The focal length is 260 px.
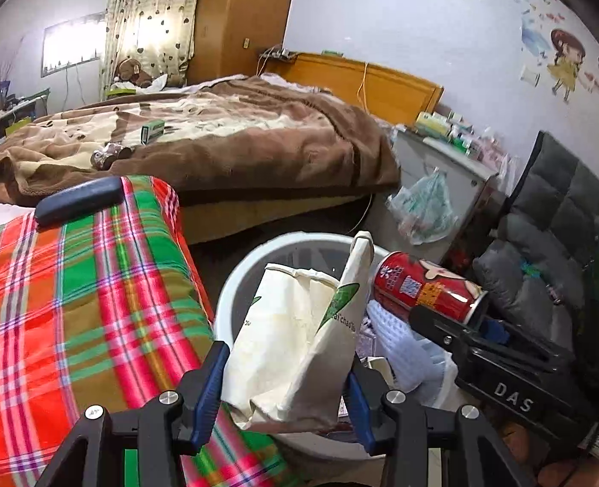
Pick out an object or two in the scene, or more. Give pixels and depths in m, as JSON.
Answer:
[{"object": "white bin", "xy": [227, 295], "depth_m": 0.209}]

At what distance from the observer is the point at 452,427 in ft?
0.18

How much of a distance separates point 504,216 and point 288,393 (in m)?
0.86

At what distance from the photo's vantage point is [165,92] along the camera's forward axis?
1.34 metres

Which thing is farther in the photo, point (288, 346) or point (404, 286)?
point (404, 286)

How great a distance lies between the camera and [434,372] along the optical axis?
8.23 inches

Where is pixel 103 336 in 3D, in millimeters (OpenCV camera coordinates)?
(-154, 68, 154)

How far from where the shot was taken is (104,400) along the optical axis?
0.12 meters

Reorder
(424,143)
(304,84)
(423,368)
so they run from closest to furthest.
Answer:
1. (423,368)
2. (424,143)
3. (304,84)

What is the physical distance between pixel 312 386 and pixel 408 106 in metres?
1.38

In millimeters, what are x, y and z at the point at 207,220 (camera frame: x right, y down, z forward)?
(-229, -63, 635)

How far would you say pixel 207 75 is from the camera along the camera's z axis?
68.89 inches

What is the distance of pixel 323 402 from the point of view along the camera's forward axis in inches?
2.99

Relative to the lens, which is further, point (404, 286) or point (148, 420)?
point (404, 286)

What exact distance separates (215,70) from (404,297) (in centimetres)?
214.9

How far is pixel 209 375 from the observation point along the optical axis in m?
0.08

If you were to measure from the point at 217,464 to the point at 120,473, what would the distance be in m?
0.10

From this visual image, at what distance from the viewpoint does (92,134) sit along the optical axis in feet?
2.17
